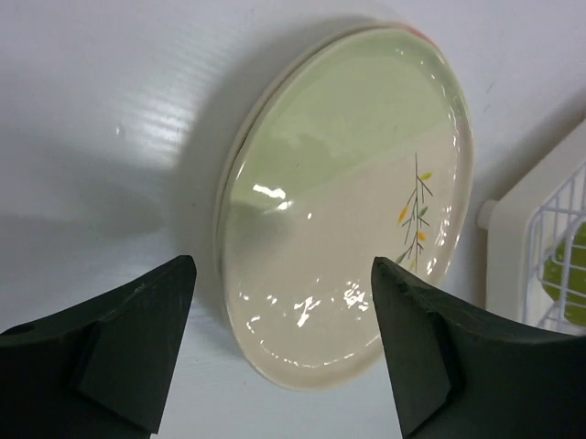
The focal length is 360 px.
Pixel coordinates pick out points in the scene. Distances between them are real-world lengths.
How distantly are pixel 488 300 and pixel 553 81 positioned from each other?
222mm

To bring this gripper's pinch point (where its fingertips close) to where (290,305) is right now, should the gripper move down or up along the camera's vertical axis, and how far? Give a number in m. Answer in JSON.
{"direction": "down", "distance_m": 0.028}

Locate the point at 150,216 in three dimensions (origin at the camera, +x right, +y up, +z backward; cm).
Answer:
(-6.1, 0.3, -15.1)

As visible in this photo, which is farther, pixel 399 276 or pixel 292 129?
pixel 292 129

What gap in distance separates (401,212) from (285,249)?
9.1cm

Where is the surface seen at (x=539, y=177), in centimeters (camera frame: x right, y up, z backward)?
(21.9, 4.2, -31.7)

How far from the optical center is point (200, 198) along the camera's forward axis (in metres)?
0.161

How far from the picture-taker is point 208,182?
0.161 meters

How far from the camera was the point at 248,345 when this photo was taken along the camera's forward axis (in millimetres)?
183

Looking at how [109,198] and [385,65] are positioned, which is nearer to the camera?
[109,198]

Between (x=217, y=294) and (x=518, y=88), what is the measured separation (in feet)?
0.994

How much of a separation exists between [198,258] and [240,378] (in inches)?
3.53

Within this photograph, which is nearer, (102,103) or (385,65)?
(102,103)

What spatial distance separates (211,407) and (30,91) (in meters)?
0.181

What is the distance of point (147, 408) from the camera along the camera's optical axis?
4.12 inches

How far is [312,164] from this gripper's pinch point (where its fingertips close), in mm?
53

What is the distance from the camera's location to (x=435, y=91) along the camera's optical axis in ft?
0.698

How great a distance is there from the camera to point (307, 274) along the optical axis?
196mm

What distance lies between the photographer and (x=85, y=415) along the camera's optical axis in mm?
75

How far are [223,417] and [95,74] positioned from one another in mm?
197

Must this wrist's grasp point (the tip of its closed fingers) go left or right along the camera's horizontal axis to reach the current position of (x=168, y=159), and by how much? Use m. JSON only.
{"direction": "left", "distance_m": 0.047}

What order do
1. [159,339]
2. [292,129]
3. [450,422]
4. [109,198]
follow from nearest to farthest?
[450,422] → [159,339] → [109,198] → [292,129]

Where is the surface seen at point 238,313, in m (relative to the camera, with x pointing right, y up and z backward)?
(-0.028, -0.043, -0.175)

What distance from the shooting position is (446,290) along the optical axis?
340 mm

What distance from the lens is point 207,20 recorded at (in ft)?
0.456

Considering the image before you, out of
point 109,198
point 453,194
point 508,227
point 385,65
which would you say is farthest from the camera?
point 508,227

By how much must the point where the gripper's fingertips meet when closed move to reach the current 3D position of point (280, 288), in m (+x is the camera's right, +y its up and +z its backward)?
(-0.002, -0.017, -0.039)
